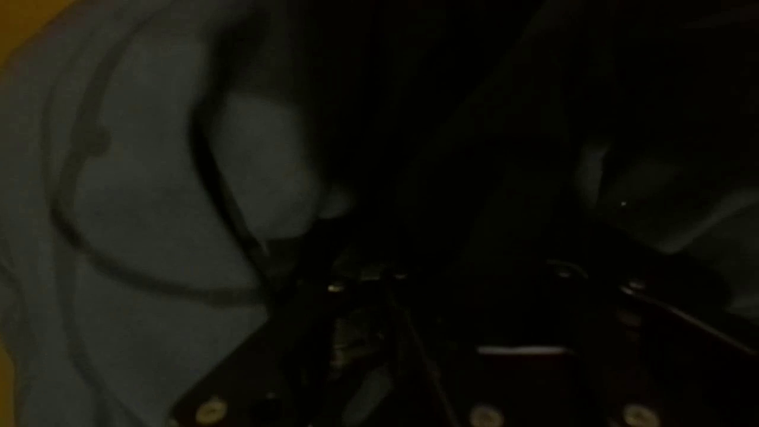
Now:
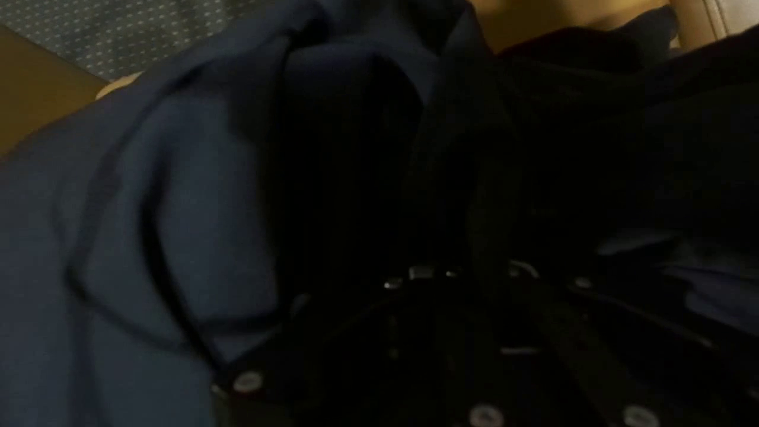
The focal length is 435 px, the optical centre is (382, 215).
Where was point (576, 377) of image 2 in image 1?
on the gripper
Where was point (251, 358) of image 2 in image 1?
on the gripper
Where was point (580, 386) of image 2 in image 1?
on the gripper
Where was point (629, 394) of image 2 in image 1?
on the gripper
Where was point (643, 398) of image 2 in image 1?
on the gripper
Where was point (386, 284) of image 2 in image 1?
on the gripper
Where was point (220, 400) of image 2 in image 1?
on the gripper
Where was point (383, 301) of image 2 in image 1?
on the gripper
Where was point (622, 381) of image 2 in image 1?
on the gripper
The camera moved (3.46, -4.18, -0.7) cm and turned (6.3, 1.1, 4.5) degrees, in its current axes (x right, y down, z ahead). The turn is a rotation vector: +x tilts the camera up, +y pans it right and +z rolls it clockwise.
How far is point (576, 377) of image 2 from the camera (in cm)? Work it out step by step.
Same point in image 1: it moves with the camera, so can't triangulate
Depth ≈ 8.0 cm
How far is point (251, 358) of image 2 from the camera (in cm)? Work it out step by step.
Same point in image 1: it moves with the camera, so can't triangulate
Depth ≈ 9.2 cm
